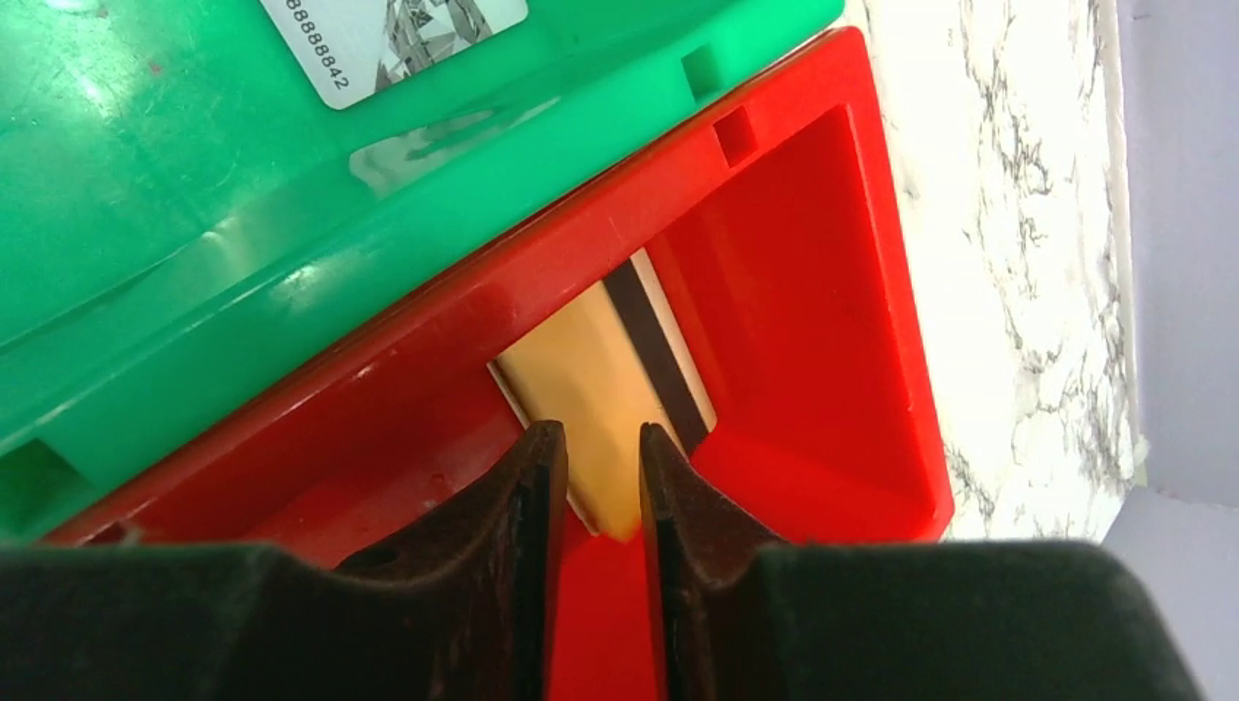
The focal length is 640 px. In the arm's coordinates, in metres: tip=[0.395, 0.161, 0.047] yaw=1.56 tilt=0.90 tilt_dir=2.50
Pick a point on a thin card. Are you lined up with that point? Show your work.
Thin card: pixel (363, 43)
Going straight down, the gripper lands at: (541, 409)
Error right in the picture ≈ -0.040 m
Error up in the picture ≈ 0.087 m
Picture right, in the arm's axes = (cos(yaw), sin(yaw)) = (cos(1.56), sin(1.56)) = (0.011, 1.000)
Picture up, in the arm's axes = (-sin(yaw), cos(yaw)) = (-1.000, 0.011)
Move = error right * picture right + error up * picture up = -0.040 * (0.011, 1.000) + 0.087 * (-1.000, 0.011) = (-0.087, -0.039) m
Goal = tip + move = (0.395, 0.161) + (-0.087, -0.039) = (0.308, 0.122) m
Distance to move = sqrt((-0.087)^2 + (-0.039)^2) = 0.095 m
Lined up (within 0.02 m)? 0.095 >= 0.02, so no
